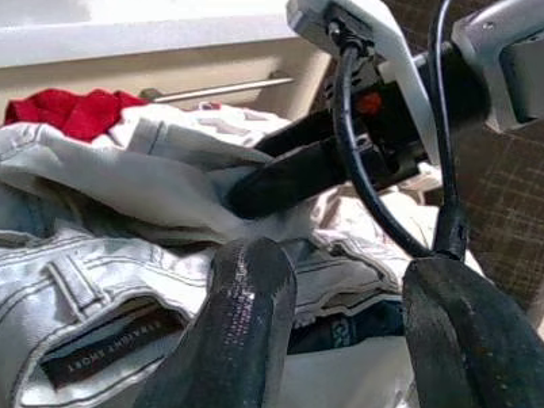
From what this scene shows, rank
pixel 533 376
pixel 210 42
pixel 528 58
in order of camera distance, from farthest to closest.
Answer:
pixel 210 42 > pixel 528 58 > pixel 533 376

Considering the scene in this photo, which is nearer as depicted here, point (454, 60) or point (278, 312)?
point (278, 312)

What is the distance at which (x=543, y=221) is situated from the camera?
0.534 m

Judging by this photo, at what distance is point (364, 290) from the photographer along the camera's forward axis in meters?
0.272

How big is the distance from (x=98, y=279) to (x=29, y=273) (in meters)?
0.031

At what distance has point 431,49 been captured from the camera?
0.827 feet

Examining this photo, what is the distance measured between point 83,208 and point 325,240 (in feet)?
0.412

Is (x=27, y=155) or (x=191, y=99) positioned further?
(x=191, y=99)

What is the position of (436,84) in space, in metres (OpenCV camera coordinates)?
(0.073, -0.053, 0.243)

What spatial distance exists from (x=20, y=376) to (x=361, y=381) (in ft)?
0.546

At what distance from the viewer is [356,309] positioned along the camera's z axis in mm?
271

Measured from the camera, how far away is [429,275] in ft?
0.288

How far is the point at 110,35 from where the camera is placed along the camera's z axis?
61.1 centimetres

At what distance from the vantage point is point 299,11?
0.761 ft

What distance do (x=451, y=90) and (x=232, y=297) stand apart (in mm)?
216

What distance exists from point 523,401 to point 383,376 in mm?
253

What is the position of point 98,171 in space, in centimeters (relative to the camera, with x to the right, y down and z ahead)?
(-8.1, -1.5, 26.0)

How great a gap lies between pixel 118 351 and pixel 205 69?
1.761ft

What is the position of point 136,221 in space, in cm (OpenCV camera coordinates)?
(-6.9, 0.9, 28.2)

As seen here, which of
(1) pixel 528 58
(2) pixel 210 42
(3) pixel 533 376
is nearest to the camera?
(3) pixel 533 376

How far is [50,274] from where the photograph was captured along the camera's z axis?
0.770ft

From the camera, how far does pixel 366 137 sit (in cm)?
25.2

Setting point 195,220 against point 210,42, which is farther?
point 210,42
